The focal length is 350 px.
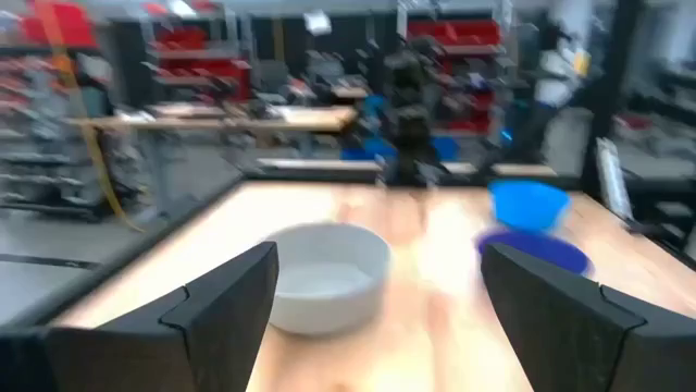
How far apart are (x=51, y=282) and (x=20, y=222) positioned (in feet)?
3.35

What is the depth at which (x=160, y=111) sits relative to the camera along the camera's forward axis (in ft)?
7.82

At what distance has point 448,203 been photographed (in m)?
0.68

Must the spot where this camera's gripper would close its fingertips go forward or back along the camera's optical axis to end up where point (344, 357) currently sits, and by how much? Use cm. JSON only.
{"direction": "forward", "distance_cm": 21.1}

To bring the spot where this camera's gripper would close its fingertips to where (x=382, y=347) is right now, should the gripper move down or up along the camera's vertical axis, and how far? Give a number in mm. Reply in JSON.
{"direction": "down", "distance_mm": 121}

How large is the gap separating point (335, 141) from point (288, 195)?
1879 mm

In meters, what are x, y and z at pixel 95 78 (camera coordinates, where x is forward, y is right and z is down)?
(2.192, -1.611, -0.756)

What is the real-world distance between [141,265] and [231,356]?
1.547 ft

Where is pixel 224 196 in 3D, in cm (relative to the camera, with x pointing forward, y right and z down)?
(71.0, -25.5, -0.5)

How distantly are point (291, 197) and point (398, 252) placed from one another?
288 mm

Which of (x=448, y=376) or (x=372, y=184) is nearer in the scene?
(x=448, y=376)

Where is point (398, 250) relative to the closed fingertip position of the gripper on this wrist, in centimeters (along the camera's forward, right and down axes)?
(39.7, 5.8, 5.5)

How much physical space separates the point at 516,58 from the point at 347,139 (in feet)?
6.91

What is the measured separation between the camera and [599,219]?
605 millimetres

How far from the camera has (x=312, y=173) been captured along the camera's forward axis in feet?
2.67

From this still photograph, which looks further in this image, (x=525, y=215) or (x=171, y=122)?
(x=171, y=122)

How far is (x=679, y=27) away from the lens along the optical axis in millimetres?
3106

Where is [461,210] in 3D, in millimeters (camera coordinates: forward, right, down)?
(642, 202, 21)

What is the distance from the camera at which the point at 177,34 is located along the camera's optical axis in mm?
3326

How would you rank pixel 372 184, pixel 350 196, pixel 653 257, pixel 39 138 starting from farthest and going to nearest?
pixel 39 138 → pixel 372 184 → pixel 350 196 → pixel 653 257

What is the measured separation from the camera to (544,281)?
0.08m

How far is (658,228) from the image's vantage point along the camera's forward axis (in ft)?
1.85

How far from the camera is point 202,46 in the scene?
3357mm

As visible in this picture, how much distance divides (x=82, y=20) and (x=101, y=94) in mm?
583

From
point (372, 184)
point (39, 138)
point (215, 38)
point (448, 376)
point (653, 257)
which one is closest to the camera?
point (448, 376)

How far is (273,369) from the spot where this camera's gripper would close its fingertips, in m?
0.25

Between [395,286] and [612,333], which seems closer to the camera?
[612,333]
